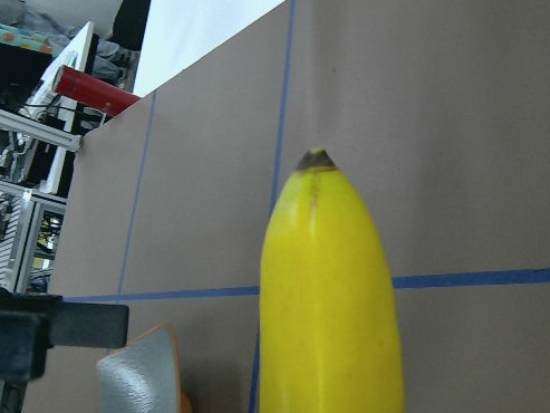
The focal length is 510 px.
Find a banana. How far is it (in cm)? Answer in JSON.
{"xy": [329, 342], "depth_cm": 12.3}
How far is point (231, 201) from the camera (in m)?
0.686
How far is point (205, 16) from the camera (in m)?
1.150
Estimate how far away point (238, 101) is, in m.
0.740
